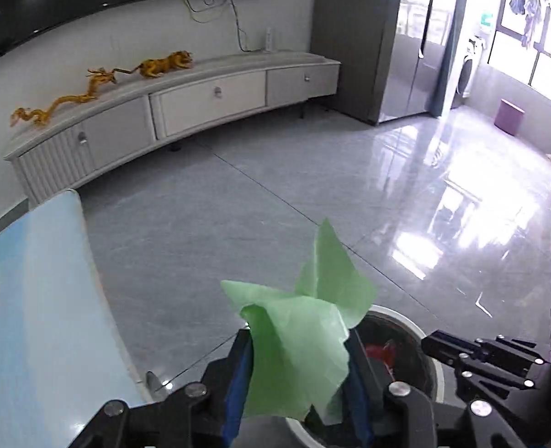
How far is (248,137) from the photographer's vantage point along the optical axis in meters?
1.449

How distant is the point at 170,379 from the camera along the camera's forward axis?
55.6cm

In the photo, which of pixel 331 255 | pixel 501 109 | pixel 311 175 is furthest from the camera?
pixel 501 109

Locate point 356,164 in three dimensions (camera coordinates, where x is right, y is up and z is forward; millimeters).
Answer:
(379, 291, 1289)

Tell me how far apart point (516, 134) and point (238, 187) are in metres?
3.431

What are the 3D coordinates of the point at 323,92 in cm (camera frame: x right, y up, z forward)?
(28.7, 85.2, 164.9)

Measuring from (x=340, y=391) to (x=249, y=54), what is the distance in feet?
5.685

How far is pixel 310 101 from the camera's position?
1.911 metres

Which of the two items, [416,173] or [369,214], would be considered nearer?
[369,214]

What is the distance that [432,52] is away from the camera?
1.574m

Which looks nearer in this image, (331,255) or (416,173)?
(331,255)

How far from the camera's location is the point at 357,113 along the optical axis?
1.707 m

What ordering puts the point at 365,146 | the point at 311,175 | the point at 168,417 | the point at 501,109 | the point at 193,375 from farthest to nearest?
the point at 501,109, the point at 365,146, the point at 311,175, the point at 193,375, the point at 168,417

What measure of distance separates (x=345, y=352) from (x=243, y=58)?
62.35 inches

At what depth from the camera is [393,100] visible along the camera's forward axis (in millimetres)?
1618

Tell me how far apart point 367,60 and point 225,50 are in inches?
32.85

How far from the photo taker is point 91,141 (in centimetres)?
91.8

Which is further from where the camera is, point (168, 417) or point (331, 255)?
point (331, 255)

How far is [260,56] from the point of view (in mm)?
1392

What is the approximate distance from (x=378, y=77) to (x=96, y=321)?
178.2 centimetres

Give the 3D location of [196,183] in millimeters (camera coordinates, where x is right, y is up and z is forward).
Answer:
(-329, 173, 1130)

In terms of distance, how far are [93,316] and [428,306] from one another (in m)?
0.816

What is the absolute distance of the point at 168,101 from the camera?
1.078 m
